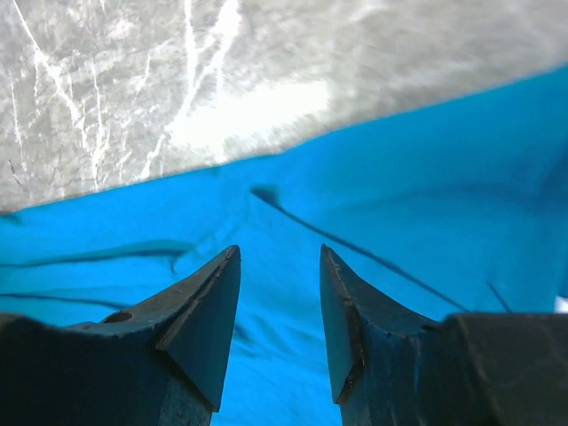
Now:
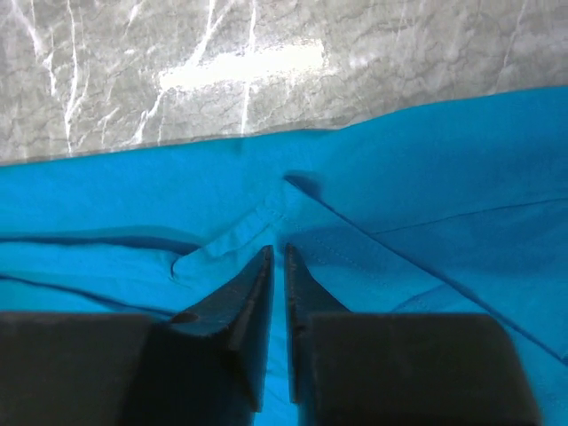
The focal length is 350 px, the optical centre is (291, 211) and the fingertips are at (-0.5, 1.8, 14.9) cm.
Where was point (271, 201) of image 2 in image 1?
[240, 210]
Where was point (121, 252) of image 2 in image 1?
[134, 261]
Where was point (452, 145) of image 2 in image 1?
[358, 155]
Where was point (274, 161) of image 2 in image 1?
[243, 180]
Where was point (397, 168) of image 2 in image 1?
[325, 175]
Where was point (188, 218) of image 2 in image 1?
[182, 230]
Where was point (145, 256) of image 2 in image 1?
[152, 261]
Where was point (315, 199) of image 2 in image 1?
[271, 204]
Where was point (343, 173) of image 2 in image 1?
[290, 182]
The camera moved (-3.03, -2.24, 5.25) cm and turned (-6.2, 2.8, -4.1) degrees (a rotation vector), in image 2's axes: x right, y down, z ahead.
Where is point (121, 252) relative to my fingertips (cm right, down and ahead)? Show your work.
Match in image 1: (134, 261)
Lens distortion: small
Corrected for the turn = (134, 261) rotated by (6.2, -2.8, 4.1) degrees = (112, 211)
Shift in y = 211 - 252 = -41 px
Pixels from centre = 211 - 211 = 0 px
Depth = (focal length · move down - pixels from centre · move ahead) / shift = (350 · (-2.24) - 0 · 5.25) / (-41) = (-784 - 0) / (-41) = -784 / (-41) = 19.1 cm
Right of the camera = (x - centre x) · depth / focal length = (121 - 291) · 19.1 / 350 = -9.3 cm
Down from the camera = (y - centre y) · depth / focal length = (252 - 211) · 19.1 / 350 = 2.2 cm
Offset = (right, down, depth) - fingertips = (-9.3, 2.2, 19.1) - (-0.5, 1.8, 14.9) = (-8.8, 0.4, 4.2) cm
Between the fingers? no
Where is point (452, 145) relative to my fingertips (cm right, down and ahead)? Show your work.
Match in image 1: (358, 155)
Lens distortion: small
Corrected for the turn = (358, 155) rotated by (6.2, -2.8, 4.1) degrees = (347, 120)
Shift in x = 347 - 452 = -105 px
Pixels from centre = 347 - 291 = 56 px
Depth = (focal length · move right - pixels from centre · move ahead) / shift = (350 · (-3.03) - 56 · 5.25) / (-105) = (-1060.5 - 294) / (-105) = -1354.5 / (-105) = 12.9 cm
Right of the camera = (x - centre x) · depth / focal length = (452 - 291) · 12.9 / 350 = 5.9 cm
Down from the camera = (y - centre y) · depth / focal length = (145 - 211) · 12.9 / 350 = -2.4 cm
Offset = (right, down, depth) - fingertips = (5.9, -2.4, 12.9) - (-0.5, 1.8, 14.9) = (6.4, -4.2, -2.0) cm
Between the fingers? no
